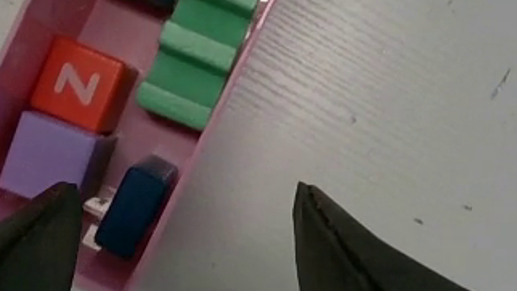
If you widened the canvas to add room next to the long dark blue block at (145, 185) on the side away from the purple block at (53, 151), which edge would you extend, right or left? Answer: Right
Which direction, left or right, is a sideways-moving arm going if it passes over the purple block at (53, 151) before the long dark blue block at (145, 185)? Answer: Right
